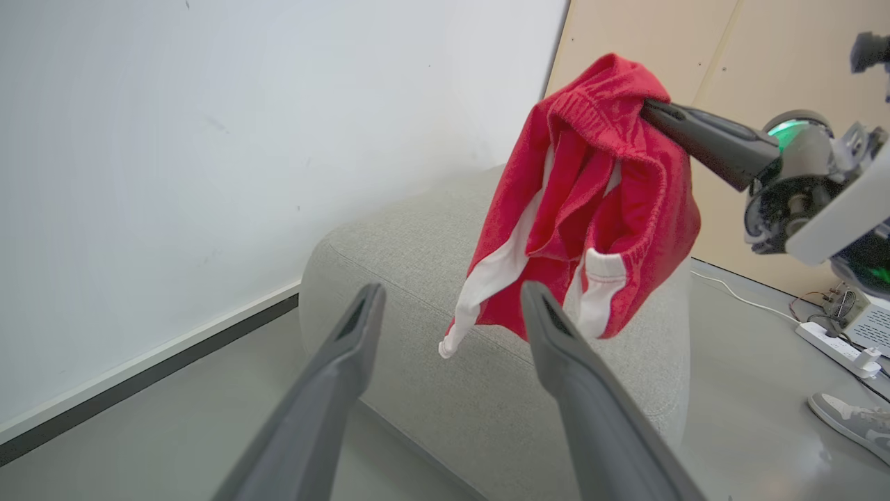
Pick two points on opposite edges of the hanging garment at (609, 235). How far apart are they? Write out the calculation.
Physical size ~ 12.6 cm
Opposite edges: (495, 193), (681, 262)
Size in the image = sqrt((681 - 495)**2 + (262 - 193)**2) = 198 px
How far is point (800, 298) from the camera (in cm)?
136.2
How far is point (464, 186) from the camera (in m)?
0.70
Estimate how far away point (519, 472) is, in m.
0.40
